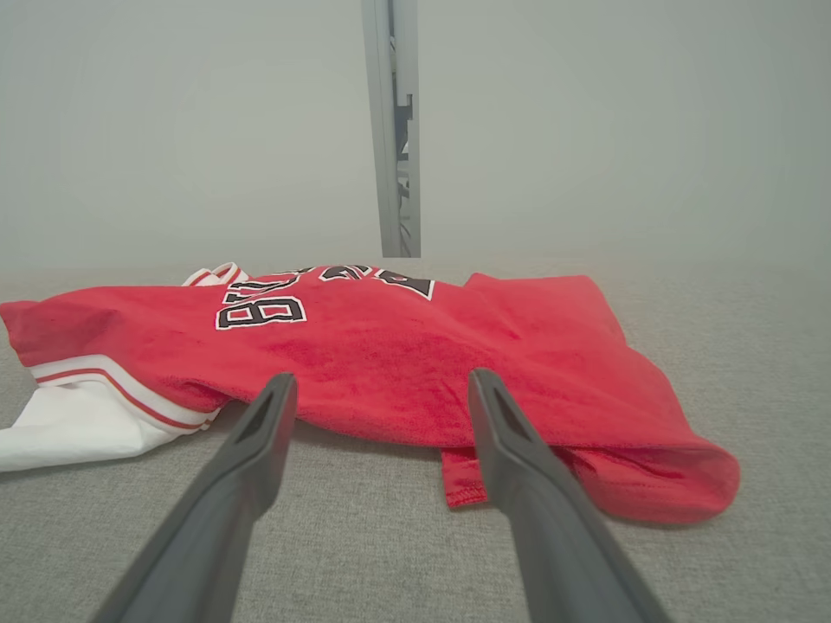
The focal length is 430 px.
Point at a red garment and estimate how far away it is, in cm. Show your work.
Location: (382, 336)
Edges: (17, 352), (678, 403)
Apparent size = √((678 − 17)² + (403 − 352)²) = 663 px
Physical size ≈ 37.3 cm
Distance from the camera = focal length × physical size ÷ apparent size = 430 × 37.3 ÷ 663 = 24.2 cm
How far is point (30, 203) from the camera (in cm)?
78.3
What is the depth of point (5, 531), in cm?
19.6
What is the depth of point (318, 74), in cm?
61.7
